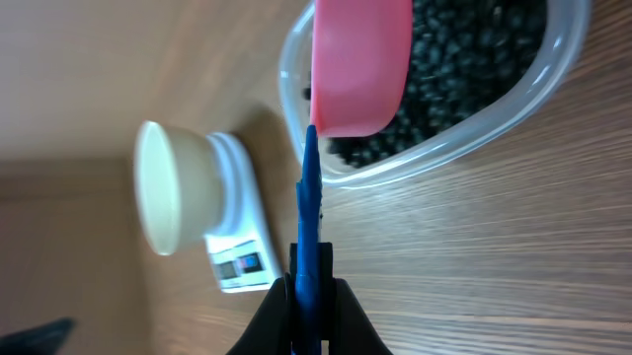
Quick one: fingertip distance to the pink scoop?
A. 4.5 centimeters B. 9.0 centimeters
Answer:
B
Quick one: fingertip distance to the scale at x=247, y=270?
A. 16.3 centimeters B. 7.8 centimeters C. 33.8 centimeters
Answer:
C
